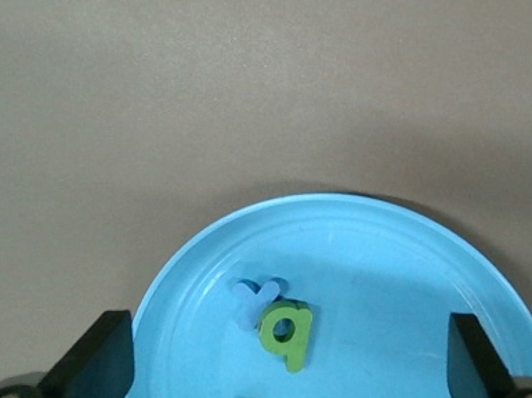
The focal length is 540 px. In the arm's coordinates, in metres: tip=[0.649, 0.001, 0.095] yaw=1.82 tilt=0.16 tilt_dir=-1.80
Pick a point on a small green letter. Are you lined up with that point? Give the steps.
Small green letter: pixel (286, 340)
Spot straight below the gripper: (331, 265)
Offset right in the picture ~ -0.021 m
Offset up in the picture ~ -0.034 m
Picture right, in the arm's axes = (cos(yaw), sin(yaw)) = (cos(1.82), sin(1.82)) = (-0.247, 0.969)
Picture up, in the arm's axes = (-sin(yaw), cos(yaw)) = (-0.969, -0.247)
Move = offset right * picture right + offset up * picture up = -0.021 * (-0.247, 0.969) + (-0.034) * (-0.969, -0.247) = (0.038, -0.012) m
Goal = tip + move = (0.649, 0.001) + (0.038, -0.012) = (0.687, -0.011) m
Length of the move = sqrt(0.038**2 + (-0.012)**2) = 0.040 m
Lined up (within 0.02 m)? 0.040 >= 0.02, so no
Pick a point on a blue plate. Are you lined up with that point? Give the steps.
Blue plate: pixel (382, 275)
Spot straight below the gripper: (331, 265)
Offset right in the picture ~ 0.024 m
Offset up in the picture ~ -0.005 m
Picture right, in the arm's axes = (cos(yaw), sin(yaw)) = (cos(1.82), sin(1.82)) = (-0.247, 0.969)
Picture up, in the arm's axes = (-sin(yaw), cos(yaw)) = (-0.969, -0.247)
Move = offset right * picture right + offset up * picture up = 0.024 * (-0.247, 0.969) + (-0.005) * (-0.969, -0.247) = (-0.001, 0.024) m
Goal = tip + move = (0.649, 0.001) + (-0.001, 0.024) = (0.648, 0.025) m
Length of the move = sqrt((-0.001)**2 + 0.024**2) = 0.024 m
Lined up (within 0.02 m)? 0.024 >= 0.02, so no
